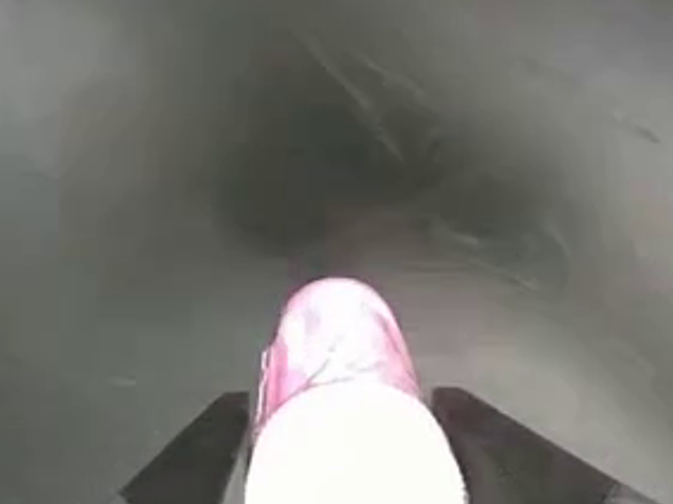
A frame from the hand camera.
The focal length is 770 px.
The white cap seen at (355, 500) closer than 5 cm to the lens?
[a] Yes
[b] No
b
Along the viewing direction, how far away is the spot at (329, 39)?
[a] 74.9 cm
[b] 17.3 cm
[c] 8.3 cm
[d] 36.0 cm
b
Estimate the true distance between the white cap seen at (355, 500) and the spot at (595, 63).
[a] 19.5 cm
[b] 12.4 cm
b
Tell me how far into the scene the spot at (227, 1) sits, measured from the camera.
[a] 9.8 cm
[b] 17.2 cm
b
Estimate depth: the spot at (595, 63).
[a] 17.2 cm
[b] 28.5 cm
a
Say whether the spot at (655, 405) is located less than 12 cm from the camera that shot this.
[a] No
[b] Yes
a
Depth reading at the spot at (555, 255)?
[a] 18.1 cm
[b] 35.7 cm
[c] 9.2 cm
a
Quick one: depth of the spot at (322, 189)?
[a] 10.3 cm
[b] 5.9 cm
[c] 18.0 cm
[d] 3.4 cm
c
